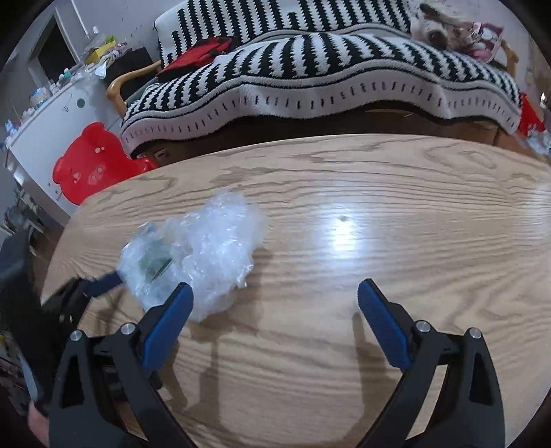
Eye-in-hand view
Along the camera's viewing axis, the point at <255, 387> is 113 mm out.
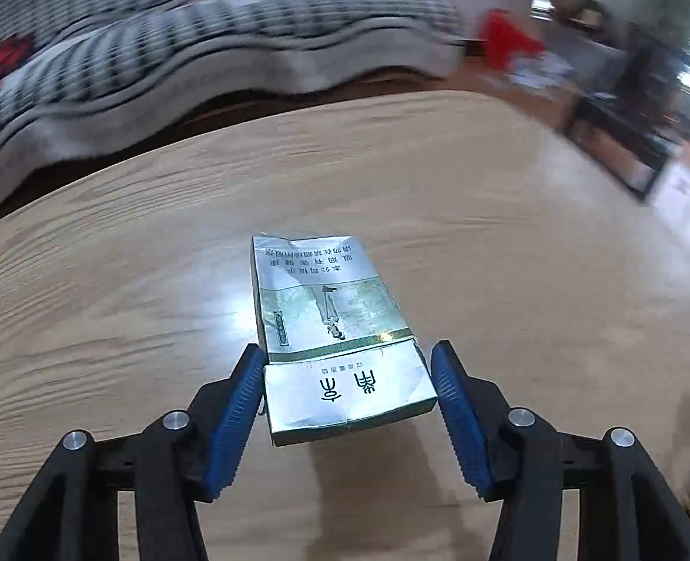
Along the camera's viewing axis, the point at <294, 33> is 622 mm out.
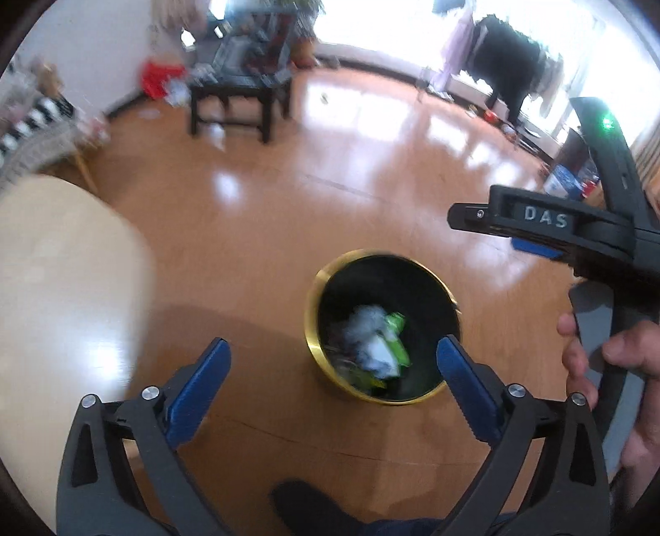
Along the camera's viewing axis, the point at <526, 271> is 886 mm out.
